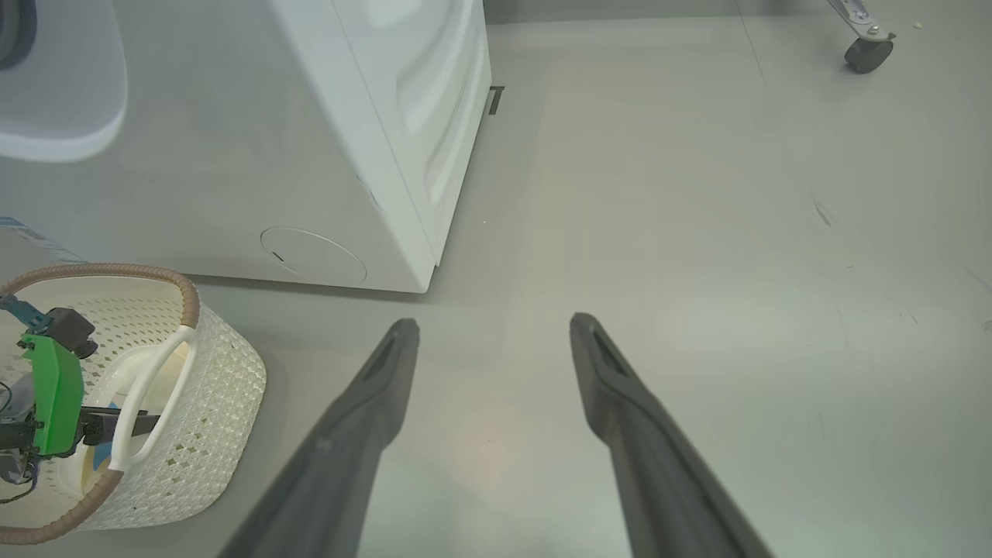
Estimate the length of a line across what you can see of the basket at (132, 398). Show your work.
True size ≈ 22.6 cm
Edge pixels: (132, 265), (132, 526)
Apparent size = 526 - 265 = 261 px
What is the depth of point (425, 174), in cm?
39.0
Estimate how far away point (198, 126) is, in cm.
26.1
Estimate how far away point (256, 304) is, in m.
0.494
